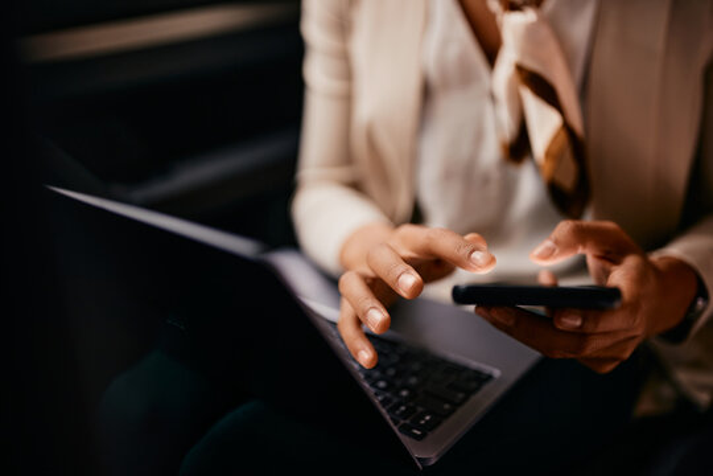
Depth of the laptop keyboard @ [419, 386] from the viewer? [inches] 28.9
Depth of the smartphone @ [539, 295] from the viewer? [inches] 22.6
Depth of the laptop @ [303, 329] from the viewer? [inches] 23.3
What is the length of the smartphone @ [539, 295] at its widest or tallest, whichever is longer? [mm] 118
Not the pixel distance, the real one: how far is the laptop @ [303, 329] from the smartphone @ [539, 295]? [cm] 16.9
